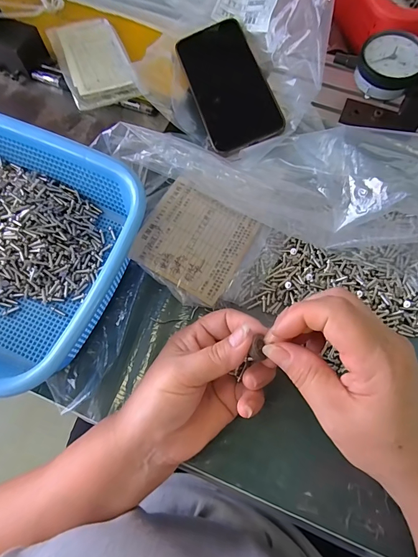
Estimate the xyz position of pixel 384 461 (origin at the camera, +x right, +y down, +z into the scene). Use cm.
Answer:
(9.7, 10.1, 19.3)

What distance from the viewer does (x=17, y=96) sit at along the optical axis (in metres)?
0.395

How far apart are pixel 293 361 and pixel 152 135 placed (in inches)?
8.72

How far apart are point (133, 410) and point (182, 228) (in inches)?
6.19

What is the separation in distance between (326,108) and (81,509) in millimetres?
419

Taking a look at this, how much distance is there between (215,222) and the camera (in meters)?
0.325

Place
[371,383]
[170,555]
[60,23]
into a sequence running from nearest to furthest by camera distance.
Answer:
[371,383]
[170,555]
[60,23]

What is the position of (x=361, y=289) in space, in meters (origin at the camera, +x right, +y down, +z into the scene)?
(0.138, 0.010, 0.319)

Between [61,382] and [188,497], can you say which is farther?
[188,497]

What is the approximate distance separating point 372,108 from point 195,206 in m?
0.209

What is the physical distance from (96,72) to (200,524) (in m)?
0.451

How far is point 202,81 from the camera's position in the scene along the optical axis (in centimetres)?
38.5

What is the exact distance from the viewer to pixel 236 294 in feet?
1.078

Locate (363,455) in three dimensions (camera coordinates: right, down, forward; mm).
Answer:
(87, 100, 199)

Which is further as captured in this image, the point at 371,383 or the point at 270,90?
the point at 270,90

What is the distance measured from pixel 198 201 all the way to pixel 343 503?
278 millimetres

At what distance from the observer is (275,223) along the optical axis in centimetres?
33.8

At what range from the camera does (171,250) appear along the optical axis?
0.308 metres

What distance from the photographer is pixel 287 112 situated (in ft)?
1.187

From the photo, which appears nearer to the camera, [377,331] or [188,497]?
[377,331]

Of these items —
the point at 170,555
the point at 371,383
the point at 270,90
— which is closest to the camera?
the point at 371,383

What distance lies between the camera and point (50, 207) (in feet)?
1.112

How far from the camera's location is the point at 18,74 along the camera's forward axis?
396 mm
